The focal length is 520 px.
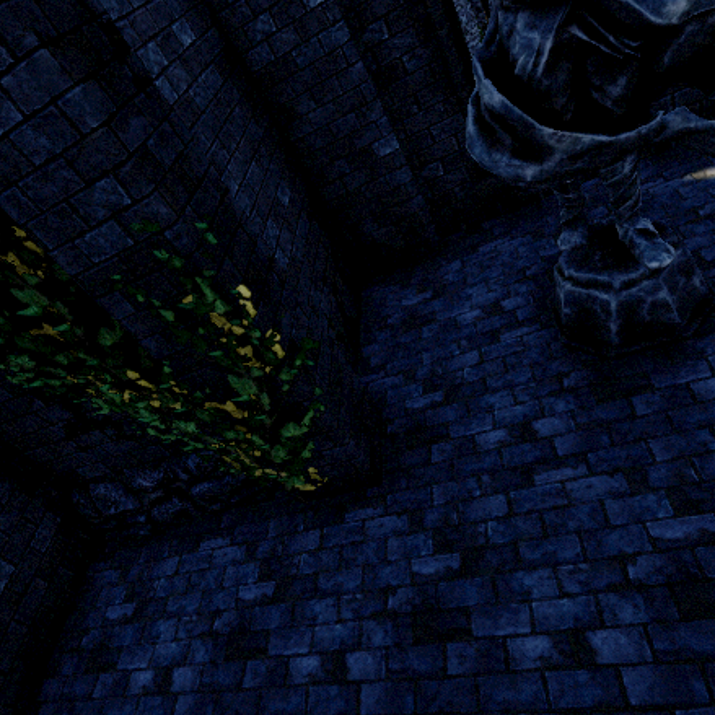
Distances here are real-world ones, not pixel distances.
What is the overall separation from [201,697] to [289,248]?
11.9 ft

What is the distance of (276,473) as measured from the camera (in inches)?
162

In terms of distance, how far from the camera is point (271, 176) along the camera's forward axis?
4.86 m

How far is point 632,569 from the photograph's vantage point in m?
3.13

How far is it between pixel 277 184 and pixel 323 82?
1.08 metres

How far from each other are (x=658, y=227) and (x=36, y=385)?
4.76 meters

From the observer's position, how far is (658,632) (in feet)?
9.44

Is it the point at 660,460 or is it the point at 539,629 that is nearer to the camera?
the point at 539,629

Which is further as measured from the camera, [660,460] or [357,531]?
[357,531]

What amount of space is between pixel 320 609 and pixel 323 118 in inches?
176

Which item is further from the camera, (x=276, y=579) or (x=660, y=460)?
(x=276, y=579)

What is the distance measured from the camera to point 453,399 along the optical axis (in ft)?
15.1

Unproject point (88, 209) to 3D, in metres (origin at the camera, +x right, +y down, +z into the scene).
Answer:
(-1.42, -0.78, 2.64)

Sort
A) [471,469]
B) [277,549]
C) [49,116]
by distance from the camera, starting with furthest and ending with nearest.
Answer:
[277,549] > [471,469] > [49,116]

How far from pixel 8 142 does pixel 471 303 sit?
4.11 metres

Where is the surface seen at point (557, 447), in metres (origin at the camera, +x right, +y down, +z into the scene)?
(1.42, 0.64, 3.86)

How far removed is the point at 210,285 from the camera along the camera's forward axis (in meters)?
2.96

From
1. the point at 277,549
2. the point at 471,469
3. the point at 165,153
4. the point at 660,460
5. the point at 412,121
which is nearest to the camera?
the point at 165,153

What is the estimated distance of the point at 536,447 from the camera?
3.93 m

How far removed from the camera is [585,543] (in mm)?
3335

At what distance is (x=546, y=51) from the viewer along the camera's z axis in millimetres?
2859

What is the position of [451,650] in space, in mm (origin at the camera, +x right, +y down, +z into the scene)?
(561, 1781, 3242)

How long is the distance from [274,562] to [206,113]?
3.66m
